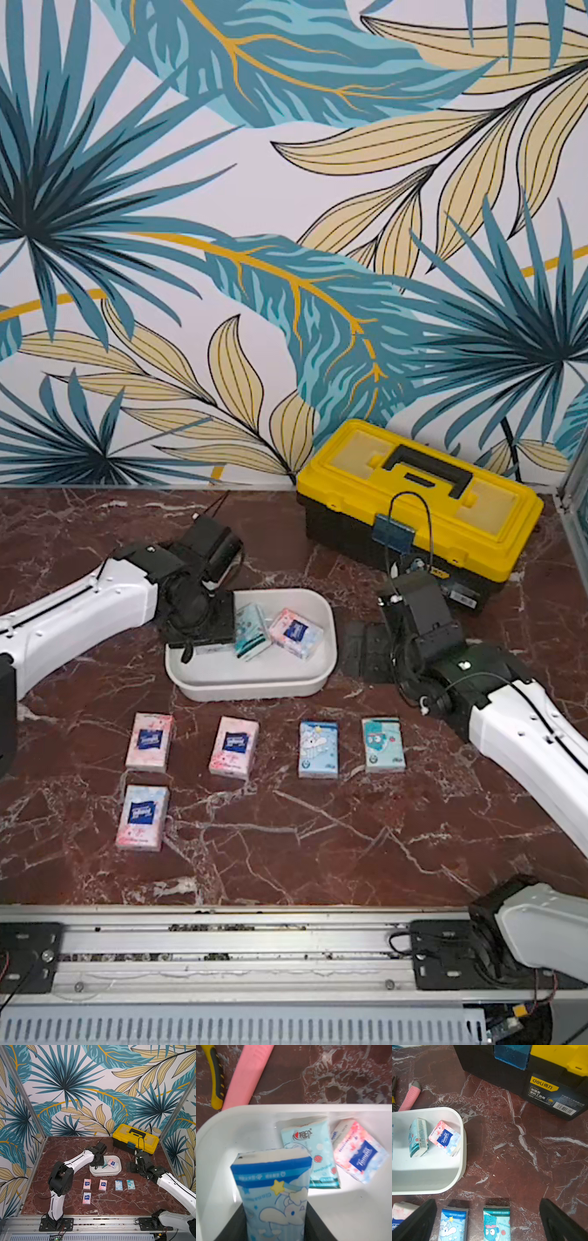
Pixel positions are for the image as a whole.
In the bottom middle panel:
Depth reading at the light-blue tissue packet at <271, 1174>?
A) 64mm
B) 118mm
C) 218mm
A) 64mm
Depth reading at point <253, 1216>?
A) 67mm
B) 302mm
C) 142mm
A) 67mm
Depth reading at point <380, 1130>?
A) 260mm
B) 101mm
C) 162mm
D) 63mm
C) 162mm
Depth reading at point <267, 1143>?
A) 425mm
B) 146mm
C) 725mm
D) 250mm
B) 146mm
Depth reading at point <306, 1201>?
A) 41mm
B) 78mm
B) 78mm
